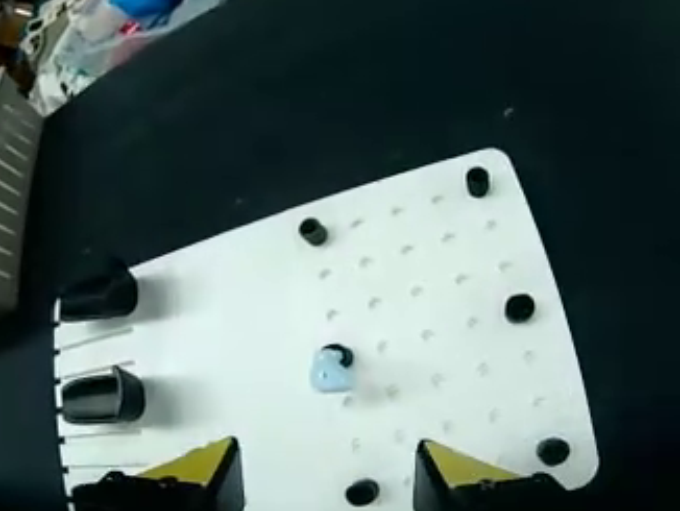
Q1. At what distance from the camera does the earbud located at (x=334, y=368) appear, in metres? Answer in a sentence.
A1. The earbud located at (x=334, y=368) sits 0.178 metres from the camera.

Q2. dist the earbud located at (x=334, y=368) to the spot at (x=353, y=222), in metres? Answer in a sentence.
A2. The distance separating the earbud located at (x=334, y=368) and the spot at (x=353, y=222) is roughly 0.071 metres.

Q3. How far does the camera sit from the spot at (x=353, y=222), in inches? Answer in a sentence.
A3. Seen from the camera, the spot at (x=353, y=222) lies at a depth of 8.3 inches.

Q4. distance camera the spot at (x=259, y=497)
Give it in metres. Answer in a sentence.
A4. The camera sees the spot at (x=259, y=497) at a depth of 0.181 metres.

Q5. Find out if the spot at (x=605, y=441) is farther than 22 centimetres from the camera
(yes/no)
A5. no

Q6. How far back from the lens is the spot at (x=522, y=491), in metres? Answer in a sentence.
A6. The z-distance from the camera to the spot at (x=522, y=491) is 0.080 metres.

